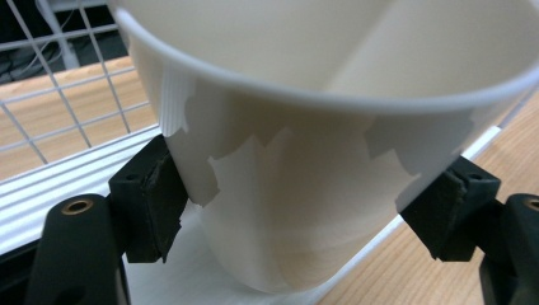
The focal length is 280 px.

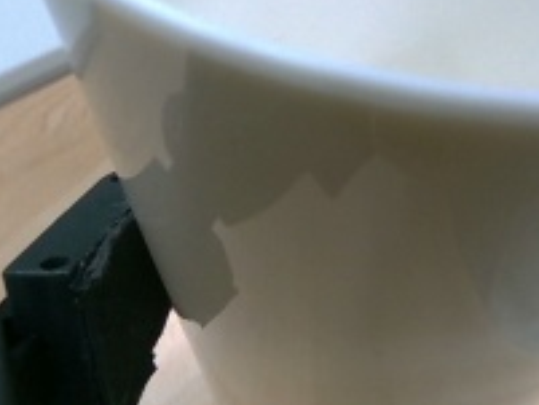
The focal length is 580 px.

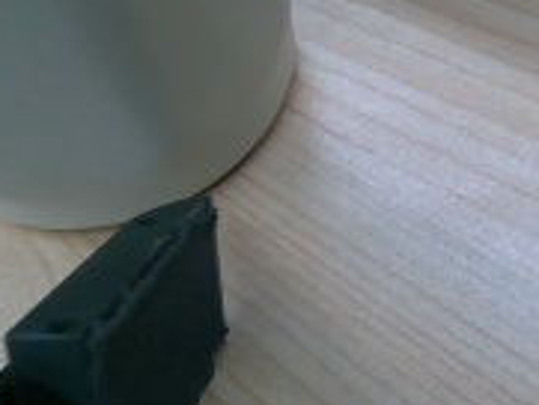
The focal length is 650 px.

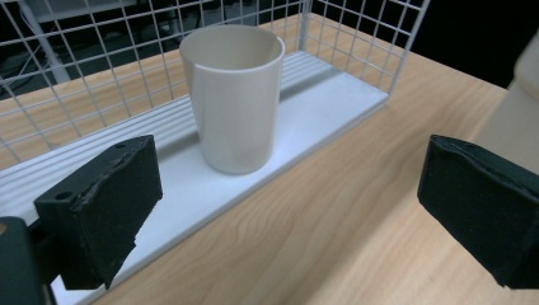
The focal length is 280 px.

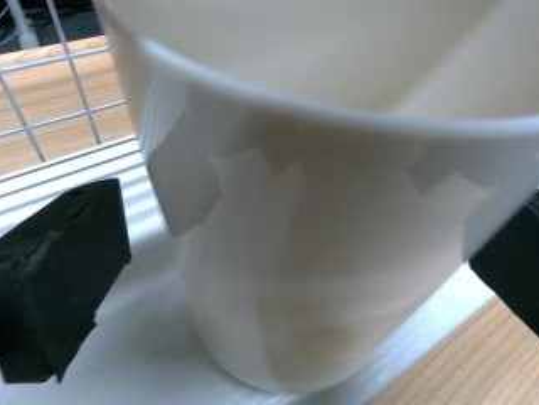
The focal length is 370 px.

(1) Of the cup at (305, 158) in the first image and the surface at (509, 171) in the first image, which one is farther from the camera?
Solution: The surface at (509, 171) in the first image is deeper.
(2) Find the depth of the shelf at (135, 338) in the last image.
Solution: The camera is 12.3 cm from the shelf at (135, 338) in the last image.
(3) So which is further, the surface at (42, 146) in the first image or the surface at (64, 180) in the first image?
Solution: The surface at (42, 146) in the first image lies farther out.
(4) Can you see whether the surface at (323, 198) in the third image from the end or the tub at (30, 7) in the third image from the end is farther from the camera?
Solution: The surface at (323, 198) in the third image from the end is the more distant one.
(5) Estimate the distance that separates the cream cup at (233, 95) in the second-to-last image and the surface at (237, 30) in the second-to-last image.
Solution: approx 7.0 cm
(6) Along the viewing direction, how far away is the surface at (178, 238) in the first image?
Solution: It's roughly 14.7 cm from the lens.
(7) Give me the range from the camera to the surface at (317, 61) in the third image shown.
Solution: Around 12.8 cm.
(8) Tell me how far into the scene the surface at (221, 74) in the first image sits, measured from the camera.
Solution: 3.7 cm, roughly.
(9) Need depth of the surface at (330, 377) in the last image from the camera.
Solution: 11.0 cm from the camera.
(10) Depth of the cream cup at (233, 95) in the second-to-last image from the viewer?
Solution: Roughly 18.8 cm.
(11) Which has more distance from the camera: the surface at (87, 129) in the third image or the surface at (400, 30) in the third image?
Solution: Farther: the surface at (400, 30) in the third image
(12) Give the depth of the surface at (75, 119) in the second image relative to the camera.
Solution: About 26.5 cm.
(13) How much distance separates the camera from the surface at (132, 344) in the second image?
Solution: I'd say 8.5 cm.
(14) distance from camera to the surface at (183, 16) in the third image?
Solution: Close to 8.4 cm.
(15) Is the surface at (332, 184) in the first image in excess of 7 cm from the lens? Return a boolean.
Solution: false
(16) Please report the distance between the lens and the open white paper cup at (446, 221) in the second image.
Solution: Maybe 4.3 cm.
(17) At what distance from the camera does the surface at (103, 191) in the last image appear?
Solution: Roughly 7.8 cm.
